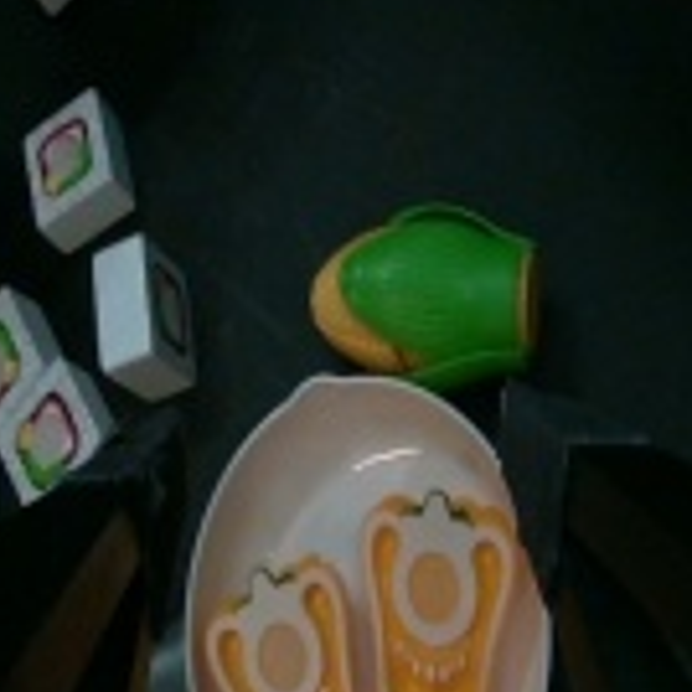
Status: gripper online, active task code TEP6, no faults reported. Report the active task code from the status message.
TEP6
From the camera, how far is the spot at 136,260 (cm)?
29.4cm.
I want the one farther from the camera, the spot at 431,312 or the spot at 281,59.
The spot at 281,59.
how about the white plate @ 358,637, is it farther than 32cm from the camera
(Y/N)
N.
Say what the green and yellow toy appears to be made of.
It appears to be made of smooth plastic.
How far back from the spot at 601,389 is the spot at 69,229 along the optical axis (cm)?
7.1cm.
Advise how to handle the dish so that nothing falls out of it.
Keep it level and move slowly.
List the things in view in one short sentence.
There is a toy ear of corn, a pale dish holding two orange and white pieces, several white blocks with pictures on them, and dark gripper fingers.
